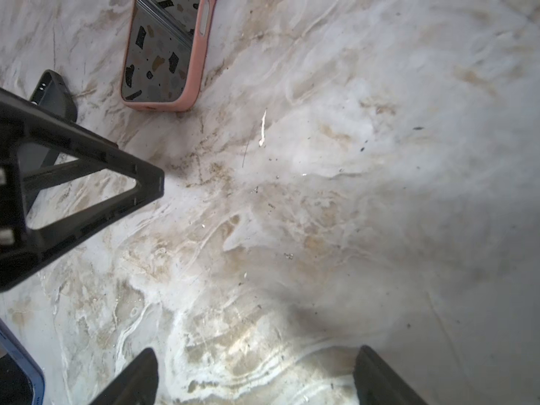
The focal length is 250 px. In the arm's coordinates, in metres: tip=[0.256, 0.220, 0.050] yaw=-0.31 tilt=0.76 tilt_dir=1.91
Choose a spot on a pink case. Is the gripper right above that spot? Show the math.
Pink case: at (184, 102)
Going straight down, the gripper lands at: (289, 333)
Error right in the picture ≈ -0.064 m
Error up in the picture ≈ 0.128 m
Picture right, in the arm's axes = (cos(yaw), sin(yaw)) = (cos(-0.31), sin(-0.31)) = (0.952, -0.305)
Picture up, in the arm's axes = (-sin(yaw), cos(yaw)) = (0.305, 0.952)
Move = error right × picture right + error up × picture up = -0.064 × (0.952, -0.305) + 0.128 × (0.305, 0.952) = (-0.022, 0.141) m
New position = tip + move = (0.256, 0.220) + (-0.022, 0.141) = (0.234, 0.361) m
Length of the move = √((-0.022)² + 0.141²) = 0.143 m
Lined up (within 0.02 m)? 0.143 ≥ 0.02, so no
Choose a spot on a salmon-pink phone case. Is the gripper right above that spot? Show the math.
Salmon-pink phone case: at (170, 28)
Going straight down, the gripper lands at: (289, 333)
Error right in the picture ≈ -0.074 m
Error up in the picture ≈ 0.177 m
Picture right, in the arm's axes = (cos(yaw), sin(yaw)) = (cos(-0.31), sin(-0.31)) = (0.952, -0.305)
Picture up, in the arm's axes = (-sin(yaw), cos(yaw)) = (0.305, 0.952)
Move = error right × picture right + error up × picture up = -0.074 × (0.952, -0.305) + 0.177 × (0.305, 0.952) = (-0.016, 0.191) m
New position = tip + move = (0.256, 0.220) + (-0.016, 0.191) = (0.240, 0.411) m
Length of the move = √((-0.016)² + 0.191²) = 0.192 m
Lined up (within 0.02 m)? 0.192 ≥ 0.02, so no
